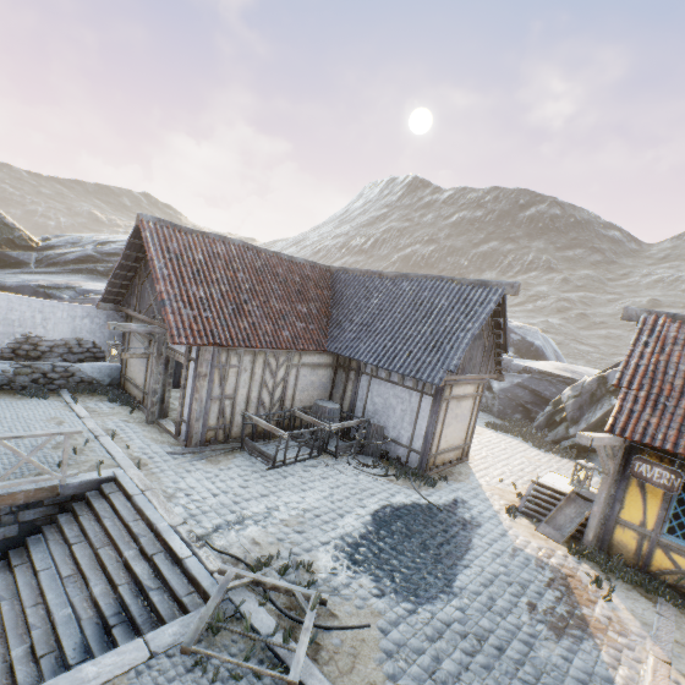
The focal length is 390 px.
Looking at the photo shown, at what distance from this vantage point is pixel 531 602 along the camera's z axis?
6993 mm

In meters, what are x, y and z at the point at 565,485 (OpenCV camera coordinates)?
(6.31, 4.07, 11.20)

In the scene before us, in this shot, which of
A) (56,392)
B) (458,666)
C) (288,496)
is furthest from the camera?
(56,392)

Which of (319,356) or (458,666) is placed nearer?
(458,666)

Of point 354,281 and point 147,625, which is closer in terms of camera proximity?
point 147,625

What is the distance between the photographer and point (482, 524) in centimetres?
950

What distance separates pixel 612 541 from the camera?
348 inches

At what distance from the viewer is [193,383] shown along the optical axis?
10.3 m

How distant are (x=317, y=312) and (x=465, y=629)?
34.0 feet

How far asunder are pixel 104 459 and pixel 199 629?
18.7 feet

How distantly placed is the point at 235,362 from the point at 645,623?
10302mm

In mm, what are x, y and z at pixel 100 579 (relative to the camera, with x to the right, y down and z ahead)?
(-4153, 4066, 6413)

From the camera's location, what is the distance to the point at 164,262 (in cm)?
1062

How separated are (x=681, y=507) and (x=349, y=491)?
22.9ft

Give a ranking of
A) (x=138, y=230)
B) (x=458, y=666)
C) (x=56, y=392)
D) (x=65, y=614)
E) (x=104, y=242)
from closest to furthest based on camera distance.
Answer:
(x=458, y=666)
(x=65, y=614)
(x=138, y=230)
(x=56, y=392)
(x=104, y=242)

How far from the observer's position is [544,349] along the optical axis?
3136cm

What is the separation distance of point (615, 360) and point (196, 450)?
174ft

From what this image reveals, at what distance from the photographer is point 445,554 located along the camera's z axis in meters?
7.92

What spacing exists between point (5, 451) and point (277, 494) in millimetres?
6174

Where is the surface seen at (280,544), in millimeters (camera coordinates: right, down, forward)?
(-1173, 3813, 7173)

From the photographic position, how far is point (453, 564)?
7.65m

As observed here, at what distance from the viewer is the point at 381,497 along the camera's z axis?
32.3ft

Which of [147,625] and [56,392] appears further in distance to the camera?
[56,392]
